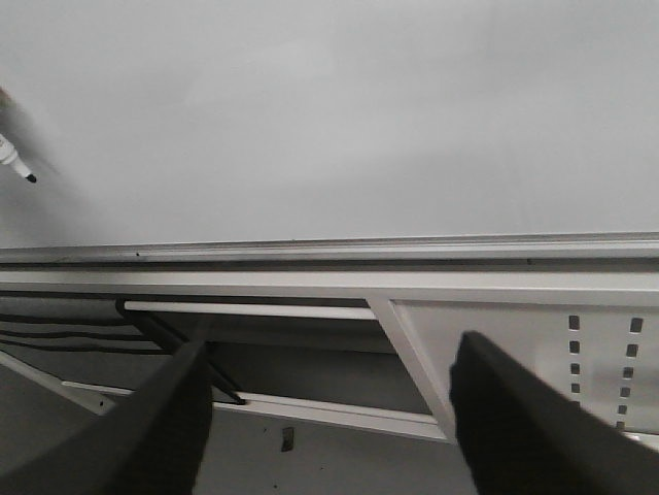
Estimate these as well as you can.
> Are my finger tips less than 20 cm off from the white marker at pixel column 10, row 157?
nope
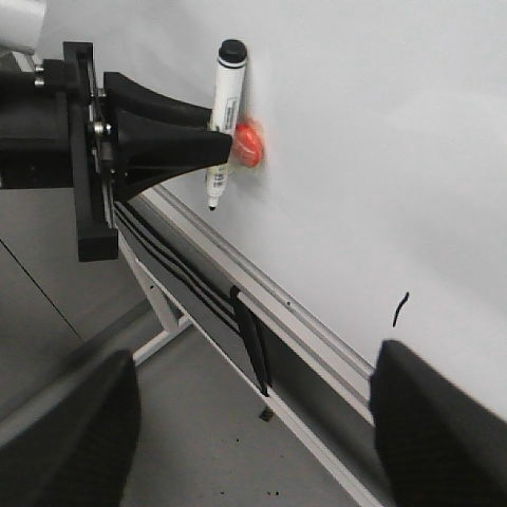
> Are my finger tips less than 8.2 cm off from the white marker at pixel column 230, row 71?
nope
